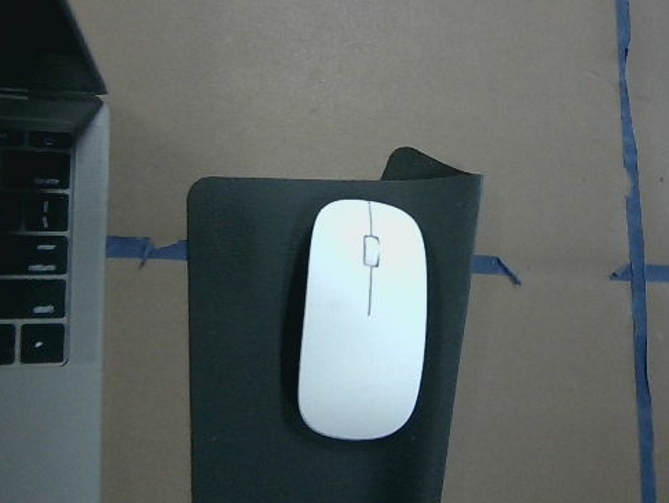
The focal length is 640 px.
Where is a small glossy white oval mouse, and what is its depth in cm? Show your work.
Position in the image: (362, 353)
Edges: (355, 438), (374, 202)
Apparent size = √((374 - 355)² + (438 - 202)²) = 237 px
Physical size ≈ 11.0 cm
Depth = focal length × physical size / apparent size = 640 × 11.0 / 237 = 29.7 cm
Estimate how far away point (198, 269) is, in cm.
29.7
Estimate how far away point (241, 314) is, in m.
0.30
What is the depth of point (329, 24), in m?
0.34
